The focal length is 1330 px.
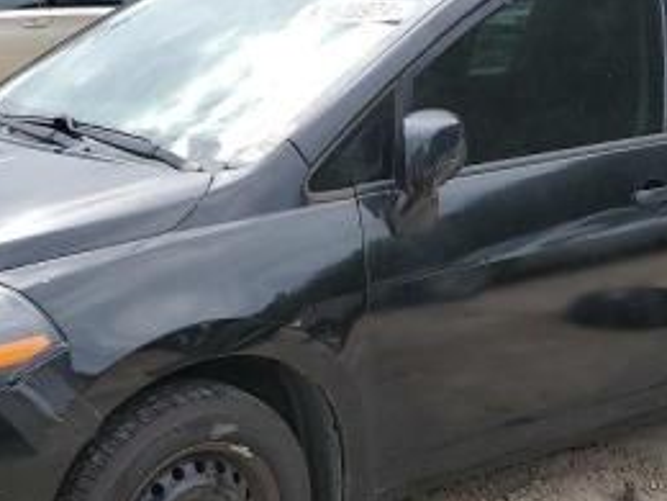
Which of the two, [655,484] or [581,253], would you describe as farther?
[655,484]

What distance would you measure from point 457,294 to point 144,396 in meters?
0.93

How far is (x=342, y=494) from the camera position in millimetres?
3391

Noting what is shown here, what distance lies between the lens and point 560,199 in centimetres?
372

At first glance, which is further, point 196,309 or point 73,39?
point 73,39

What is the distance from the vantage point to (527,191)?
3.66 m

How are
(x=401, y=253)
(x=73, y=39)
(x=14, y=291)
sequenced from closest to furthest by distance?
(x=14, y=291) → (x=401, y=253) → (x=73, y=39)

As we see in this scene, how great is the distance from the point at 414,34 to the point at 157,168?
0.76 meters

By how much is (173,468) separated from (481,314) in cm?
97

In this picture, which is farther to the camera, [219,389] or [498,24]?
[498,24]

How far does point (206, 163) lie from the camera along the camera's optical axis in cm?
331

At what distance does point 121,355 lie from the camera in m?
2.85

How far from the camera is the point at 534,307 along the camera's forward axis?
3.66 meters

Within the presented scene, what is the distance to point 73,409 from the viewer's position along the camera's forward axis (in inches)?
110

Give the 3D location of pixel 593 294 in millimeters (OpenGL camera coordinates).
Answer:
(741, -126, -3807)

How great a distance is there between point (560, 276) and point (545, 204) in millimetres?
206

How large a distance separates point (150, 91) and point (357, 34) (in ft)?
2.03

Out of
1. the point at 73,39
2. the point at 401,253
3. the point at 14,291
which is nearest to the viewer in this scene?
the point at 14,291

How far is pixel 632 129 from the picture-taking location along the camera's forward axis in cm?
396

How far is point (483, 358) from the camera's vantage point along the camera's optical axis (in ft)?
11.7

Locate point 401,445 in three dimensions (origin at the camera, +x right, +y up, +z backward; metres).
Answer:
(0.18, -0.51, -3.46)

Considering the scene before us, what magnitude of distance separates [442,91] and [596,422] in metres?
1.13

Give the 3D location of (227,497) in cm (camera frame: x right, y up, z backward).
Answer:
(-25, -59, -314)
